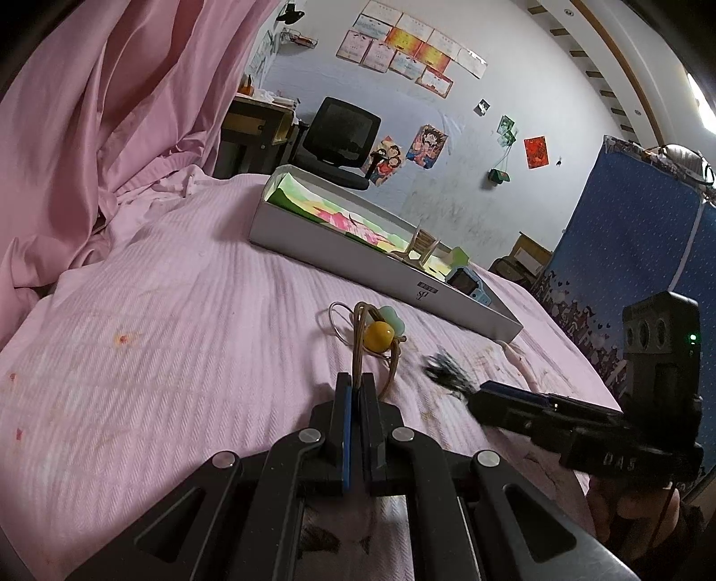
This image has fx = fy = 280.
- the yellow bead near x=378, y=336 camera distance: 148 millimeters
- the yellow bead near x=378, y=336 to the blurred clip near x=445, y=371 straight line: 53 millimeters
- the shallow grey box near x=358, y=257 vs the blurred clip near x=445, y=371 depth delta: 58 millimeters
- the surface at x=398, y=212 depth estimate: 2247 millimeters
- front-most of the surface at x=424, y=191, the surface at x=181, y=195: the surface at x=181, y=195
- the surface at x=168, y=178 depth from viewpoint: 527 millimeters
